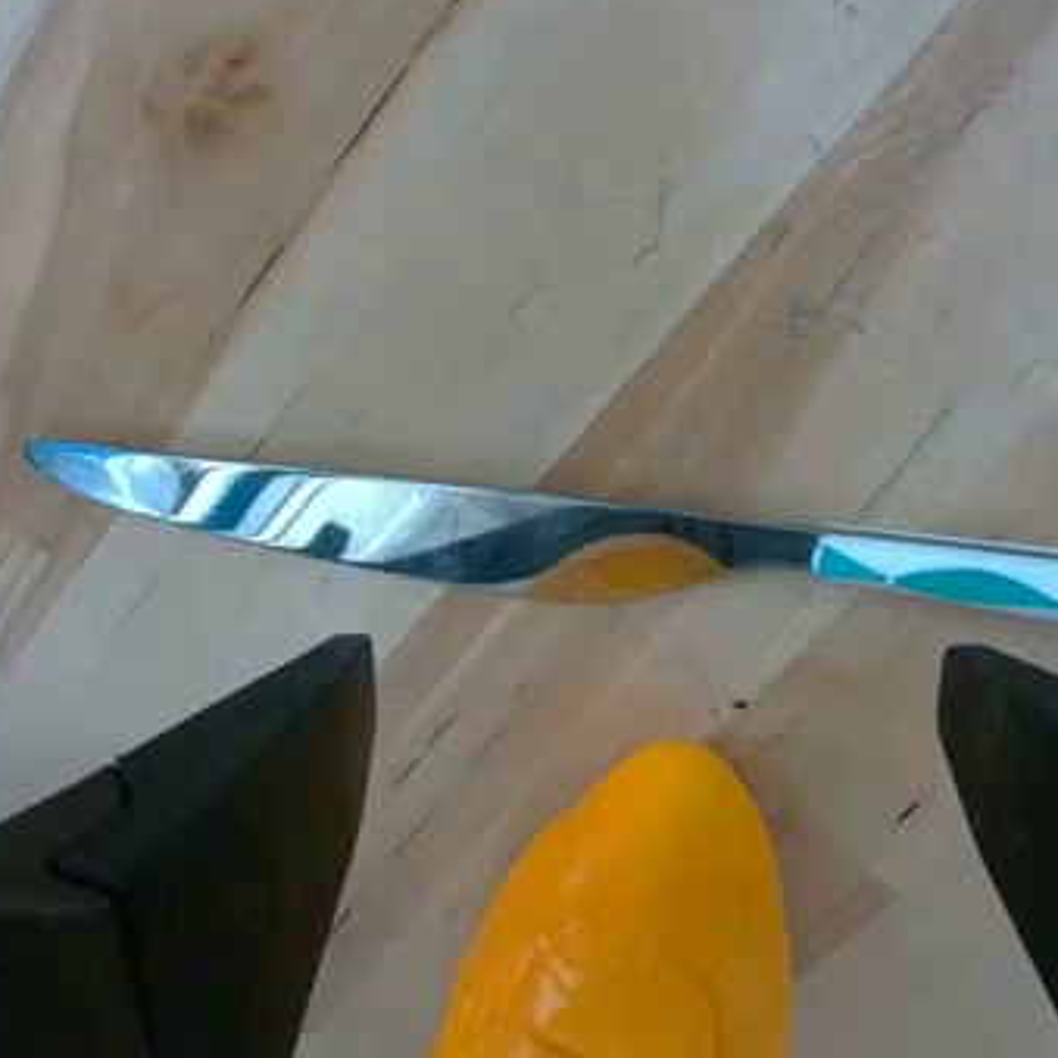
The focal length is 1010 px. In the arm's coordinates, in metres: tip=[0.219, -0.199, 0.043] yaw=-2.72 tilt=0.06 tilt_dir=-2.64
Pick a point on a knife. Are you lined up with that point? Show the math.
Knife: pixel (809, 553)
Where the gripper would land: (623, 546)
Offset right in the image ≈ 0.026 m
Offset up in the image ≈ 0.000 m
Image right, in the arm's axes = (cos(yaw), sin(yaw)) = (cos(-2.72), sin(-2.72)) = (-0.912, -0.409)
Image up, in the arm's axes = (-sin(yaw), cos(yaw)) = (0.409, -0.912)
Move = offset right × image right + offset up × image up = 0.026 × (-0.912, -0.409) + 0.000 × (0.409, -0.912) = (-0.024, -0.011) m
Goal = tip + move = (0.219, -0.199) + (-0.024, -0.011) = (0.195, -0.210) m
Distance to move = √((-0.024)² + (-0.011)²) = 0.026 m
Lined up (within 0.02 m)? 0.026 ≥ 0.02, so no
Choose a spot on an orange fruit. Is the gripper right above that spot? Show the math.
Orange fruit: pixel (622, 909)
Where the gripper would land: (623, 546)
Offset right in the image ≈ -0.003 m
Offset up in the image ≈ -0.034 m
Image right, in the arm's axes = (cos(yaw), sin(yaw)) = (cos(-2.72), sin(-2.72)) = (-0.912, -0.409)
Image up, in the arm's axes = (-sin(yaw), cos(yaw)) = (0.409, -0.912)
Move = offset right × image right + offset up × image up = -0.003 × (-0.912, -0.409) + (-0.034) × (0.409, -0.912) = (-0.011, 0.032) m
Goal = tip + move = (0.219, -0.199) + (-0.011, 0.032) = (0.208, -0.167) m
Distance to move = √((-0.011)² + 0.032²) = 0.034 m
Lined up (within 0.02 m)? 0.034 ≥ 0.02, so no
